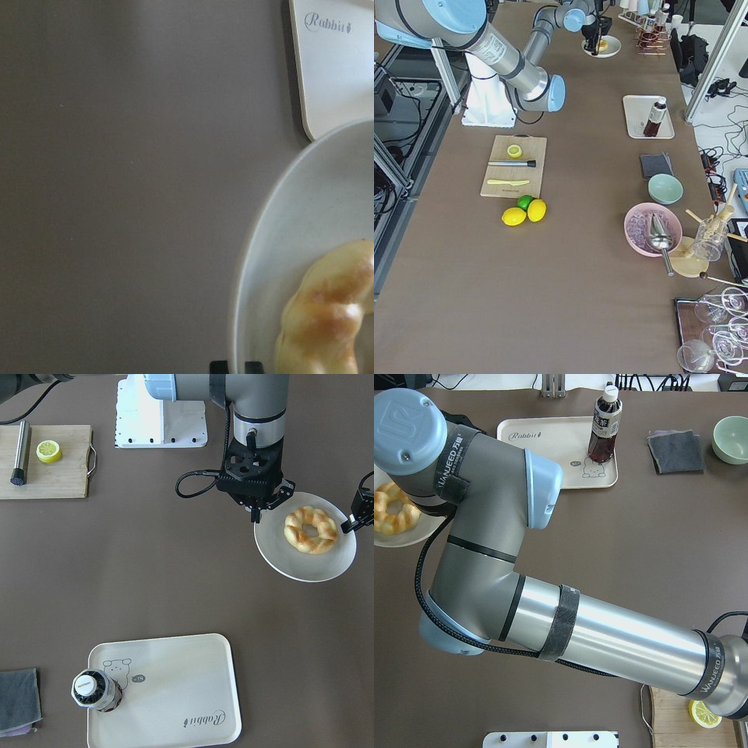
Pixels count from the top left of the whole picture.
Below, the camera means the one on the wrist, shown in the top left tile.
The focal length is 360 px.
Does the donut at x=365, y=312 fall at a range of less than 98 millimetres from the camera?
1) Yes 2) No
2
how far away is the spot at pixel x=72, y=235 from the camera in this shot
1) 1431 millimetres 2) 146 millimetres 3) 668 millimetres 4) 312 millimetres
4
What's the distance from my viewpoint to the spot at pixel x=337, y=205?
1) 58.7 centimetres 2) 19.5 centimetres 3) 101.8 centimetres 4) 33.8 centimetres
2
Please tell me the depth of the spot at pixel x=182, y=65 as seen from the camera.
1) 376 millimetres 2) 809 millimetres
1
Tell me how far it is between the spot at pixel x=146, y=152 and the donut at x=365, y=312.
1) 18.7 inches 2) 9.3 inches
2
